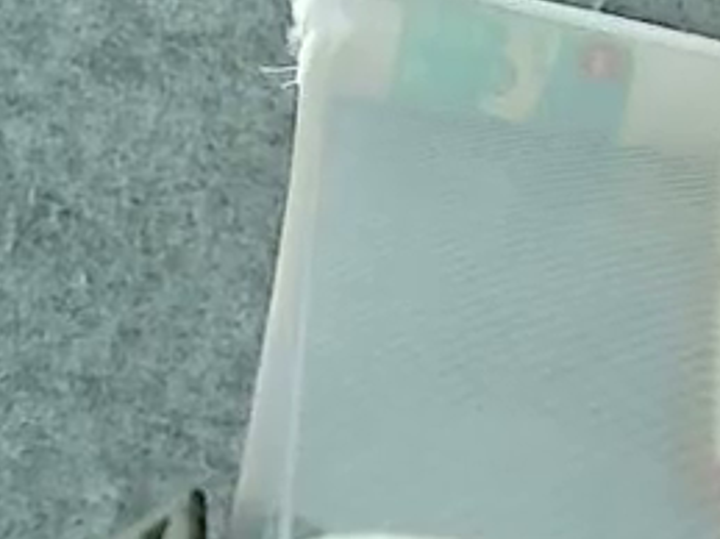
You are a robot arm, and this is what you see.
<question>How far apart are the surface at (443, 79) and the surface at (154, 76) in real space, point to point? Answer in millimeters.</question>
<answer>60 millimeters.</answer>
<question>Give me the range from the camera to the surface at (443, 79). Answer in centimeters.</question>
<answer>26.2 centimeters.</answer>
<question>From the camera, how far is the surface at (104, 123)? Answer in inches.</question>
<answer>10.5 inches.</answer>
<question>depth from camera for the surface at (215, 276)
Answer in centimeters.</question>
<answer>26.6 centimeters.</answer>
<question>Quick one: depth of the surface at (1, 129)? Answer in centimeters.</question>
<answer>26.7 centimeters.</answer>
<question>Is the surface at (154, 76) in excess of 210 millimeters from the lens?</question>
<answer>Yes.</answer>
